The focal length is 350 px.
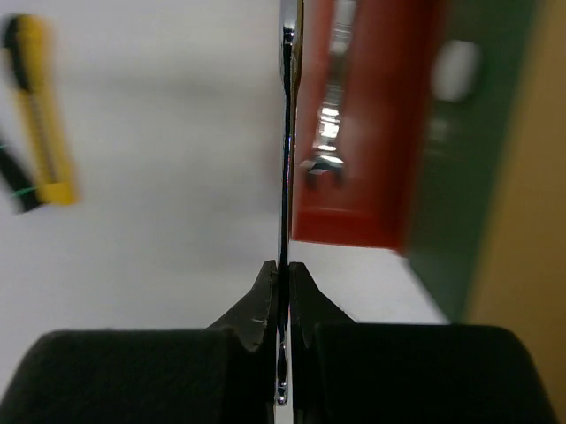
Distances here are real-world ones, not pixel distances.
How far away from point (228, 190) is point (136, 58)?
0.11m

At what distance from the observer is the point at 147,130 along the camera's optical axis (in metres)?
0.25

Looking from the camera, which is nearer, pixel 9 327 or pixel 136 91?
pixel 136 91

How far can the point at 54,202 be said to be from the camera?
264 millimetres

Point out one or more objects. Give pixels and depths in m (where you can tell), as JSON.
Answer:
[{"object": "red drawer", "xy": [354, 203], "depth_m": 0.259}, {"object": "wrench", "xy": [287, 106]}]

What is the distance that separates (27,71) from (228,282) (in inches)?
8.13

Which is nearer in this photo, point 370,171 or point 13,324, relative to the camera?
point 370,171

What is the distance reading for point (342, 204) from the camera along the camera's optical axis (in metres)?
0.26

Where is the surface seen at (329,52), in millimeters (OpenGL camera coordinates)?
(29, 110, -234)

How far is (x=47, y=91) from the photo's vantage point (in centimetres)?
24.1

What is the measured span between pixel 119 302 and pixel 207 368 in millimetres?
293

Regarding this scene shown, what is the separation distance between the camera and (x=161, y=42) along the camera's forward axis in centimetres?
23.5

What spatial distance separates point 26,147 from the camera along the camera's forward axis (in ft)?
0.83

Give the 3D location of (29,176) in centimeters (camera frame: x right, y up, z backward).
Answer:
(-19.3, 2.9, -25.8)

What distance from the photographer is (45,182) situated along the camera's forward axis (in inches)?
10.07

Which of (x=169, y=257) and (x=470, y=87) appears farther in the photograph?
(x=169, y=257)

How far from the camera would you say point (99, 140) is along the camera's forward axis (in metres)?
0.25

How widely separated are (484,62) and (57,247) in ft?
1.01
